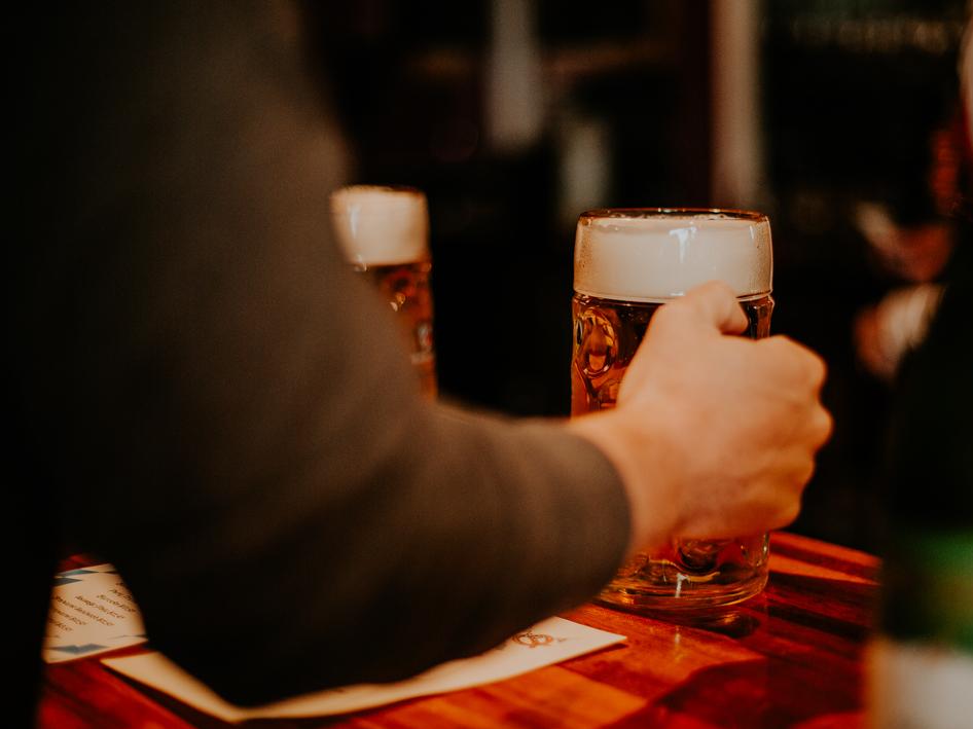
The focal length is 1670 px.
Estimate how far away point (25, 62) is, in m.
0.516
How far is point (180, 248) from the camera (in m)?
0.513
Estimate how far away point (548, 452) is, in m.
0.582
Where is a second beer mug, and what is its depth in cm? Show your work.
Location: (611, 341)
Edges: (652, 210), (686, 610)
Span in pixels = √((686 − 652)² + (610 − 210)²) = 401 px
Real span ≈ 18.5 cm
Depth = focal length × real span ÷ span in pixels = 1670 × 18.5 ÷ 401 = 77.0 cm
